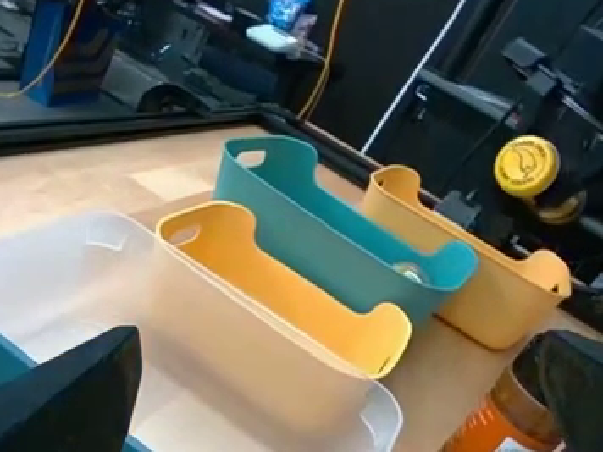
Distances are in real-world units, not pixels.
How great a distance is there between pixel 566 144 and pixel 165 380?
0.377 metres

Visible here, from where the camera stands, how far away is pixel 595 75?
435mm

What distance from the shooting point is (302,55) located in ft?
7.458

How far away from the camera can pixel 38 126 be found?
0.457 m

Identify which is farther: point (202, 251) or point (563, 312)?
point (563, 312)

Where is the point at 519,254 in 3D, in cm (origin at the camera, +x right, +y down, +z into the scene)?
(28.2, 3.8, 72.4)

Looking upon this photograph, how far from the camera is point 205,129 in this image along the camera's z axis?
683 millimetres

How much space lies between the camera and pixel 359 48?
2482mm

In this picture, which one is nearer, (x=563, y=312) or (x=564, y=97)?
(x=564, y=97)

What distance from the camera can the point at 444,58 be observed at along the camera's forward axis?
117.7cm

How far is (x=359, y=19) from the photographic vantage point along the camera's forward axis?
8.082 ft

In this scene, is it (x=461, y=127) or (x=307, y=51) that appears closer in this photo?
(x=461, y=127)

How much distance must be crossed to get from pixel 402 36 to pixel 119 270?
2.302 meters

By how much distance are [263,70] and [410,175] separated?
6.432ft

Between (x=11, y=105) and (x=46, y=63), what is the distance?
293 millimetres

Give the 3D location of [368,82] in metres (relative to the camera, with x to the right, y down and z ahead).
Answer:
(0.292, -0.634, 2.484)

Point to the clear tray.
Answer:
(237, 405)

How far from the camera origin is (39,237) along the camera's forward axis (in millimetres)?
261
